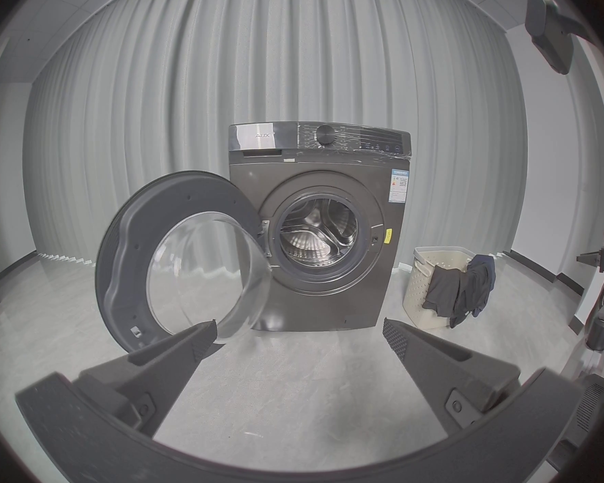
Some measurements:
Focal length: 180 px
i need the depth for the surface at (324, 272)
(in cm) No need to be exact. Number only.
67
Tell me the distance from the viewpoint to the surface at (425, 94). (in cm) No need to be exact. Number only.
84
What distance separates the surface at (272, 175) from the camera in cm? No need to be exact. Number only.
51
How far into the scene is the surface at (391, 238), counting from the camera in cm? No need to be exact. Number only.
61
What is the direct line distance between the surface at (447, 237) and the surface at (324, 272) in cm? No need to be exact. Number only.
130
